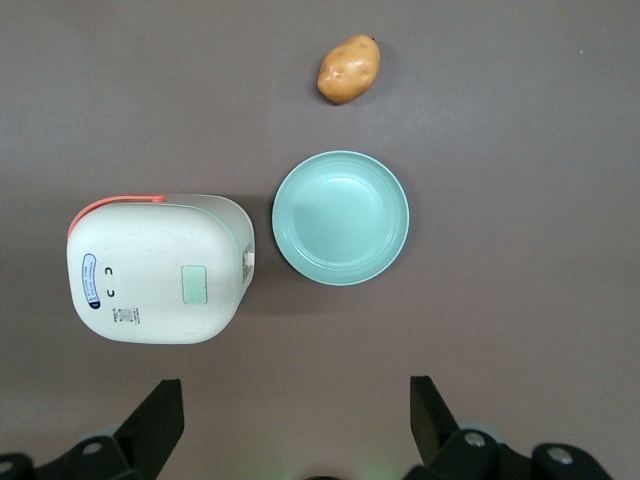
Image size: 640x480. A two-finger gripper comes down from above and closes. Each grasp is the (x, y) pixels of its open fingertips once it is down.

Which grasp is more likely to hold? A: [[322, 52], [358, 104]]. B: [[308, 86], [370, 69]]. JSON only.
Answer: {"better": "A", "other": "finger_hits_object"}

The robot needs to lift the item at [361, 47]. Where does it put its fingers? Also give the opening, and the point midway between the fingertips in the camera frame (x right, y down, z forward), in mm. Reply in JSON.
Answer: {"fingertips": [[333, 42], [364, 101]], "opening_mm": 88, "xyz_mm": [33, -229, 521]}

